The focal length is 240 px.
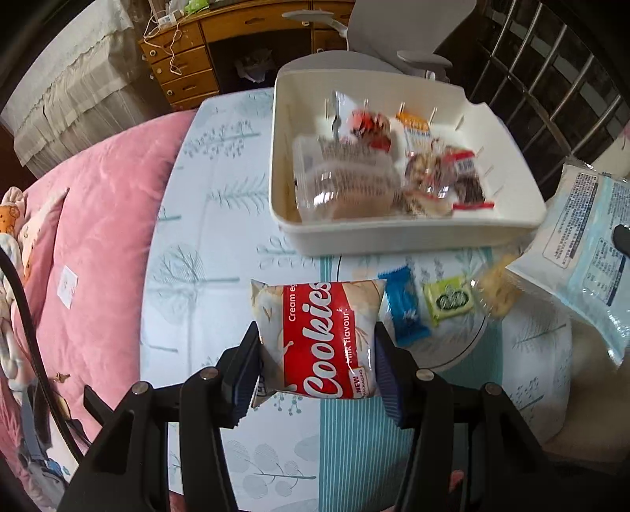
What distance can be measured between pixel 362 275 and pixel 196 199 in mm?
220

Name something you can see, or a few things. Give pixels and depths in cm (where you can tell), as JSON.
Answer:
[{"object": "cream-white bin", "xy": [405, 232], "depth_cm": 18.1}, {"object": "pink quilt", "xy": [86, 244]}, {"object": "white tablecloth", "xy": [204, 252], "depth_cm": 25.1}, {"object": "lime-green wrapper", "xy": [449, 301], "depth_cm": 21.8}, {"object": "blue wrapper", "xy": [404, 307], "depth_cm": 21.3}]

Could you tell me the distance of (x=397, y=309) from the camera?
214mm

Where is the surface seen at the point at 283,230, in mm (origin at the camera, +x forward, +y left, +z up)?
(170, 21, 25)

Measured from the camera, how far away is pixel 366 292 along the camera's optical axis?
0.104 meters

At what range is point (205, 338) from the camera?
22.1 centimetres

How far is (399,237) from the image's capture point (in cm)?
19.3

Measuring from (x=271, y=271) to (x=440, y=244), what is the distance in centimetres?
17.4

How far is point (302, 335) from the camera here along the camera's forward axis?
97 millimetres

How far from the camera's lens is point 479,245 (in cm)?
23.0

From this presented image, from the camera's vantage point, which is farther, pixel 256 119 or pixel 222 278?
pixel 256 119

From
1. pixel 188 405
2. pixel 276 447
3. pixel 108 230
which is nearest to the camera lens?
pixel 188 405

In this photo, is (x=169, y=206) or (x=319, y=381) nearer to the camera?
(x=319, y=381)

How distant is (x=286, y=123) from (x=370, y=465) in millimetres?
385

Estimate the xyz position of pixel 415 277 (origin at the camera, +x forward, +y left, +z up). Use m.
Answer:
(0.237, -0.107, -0.013)

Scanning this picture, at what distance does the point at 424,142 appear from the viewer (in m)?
0.276

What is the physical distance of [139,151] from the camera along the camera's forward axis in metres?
0.465

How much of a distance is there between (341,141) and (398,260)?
13.2 centimetres
